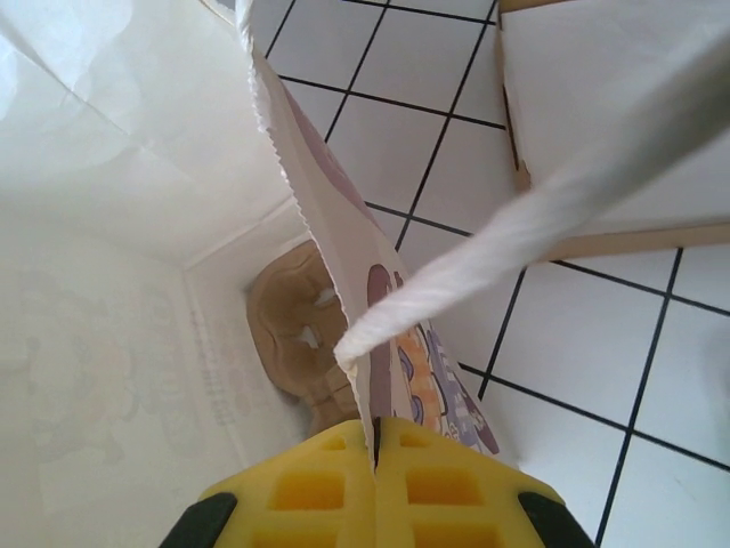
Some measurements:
pixel column 504, row 106 depth from viewpoint: 15.1 inches
depth of pixel column 660, row 436: 11.8 inches
distance from pixel column 389, row 492 to pixel column 660, row 436: 12.5 inches
sensor-to-pixel column 676, row 488 distance: 11.5 inches
